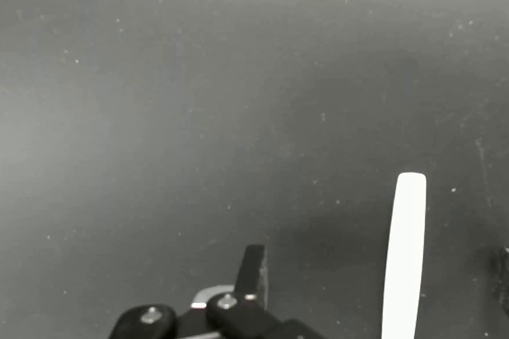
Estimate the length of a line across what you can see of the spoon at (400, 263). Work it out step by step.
Actual size ≈ 1.4 cm
Opposite edges: (386, 262), (422, 265)
Size in pixels = √((422 - 386)² + (265 - 262)²) = 36 px
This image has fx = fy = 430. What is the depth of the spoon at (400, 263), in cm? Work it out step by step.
Distance = focal length × actual size / size in pixels = 430 × 1.4 / 36 = 16.7 cm
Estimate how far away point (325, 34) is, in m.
0.15
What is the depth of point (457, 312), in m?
0.18
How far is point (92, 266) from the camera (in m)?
0.19
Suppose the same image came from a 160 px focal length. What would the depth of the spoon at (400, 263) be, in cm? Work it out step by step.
Distance = focal length × actual size / size in pixels = 160 × 1.4 / 36 = 6.2 cm
